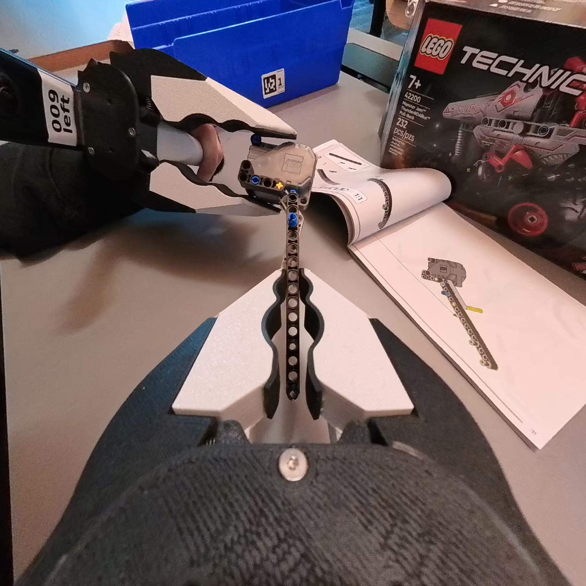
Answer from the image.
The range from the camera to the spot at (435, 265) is 232 mm.
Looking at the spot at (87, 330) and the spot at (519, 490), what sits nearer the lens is the spot at (519, 490).
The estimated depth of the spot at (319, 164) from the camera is 323 mm.
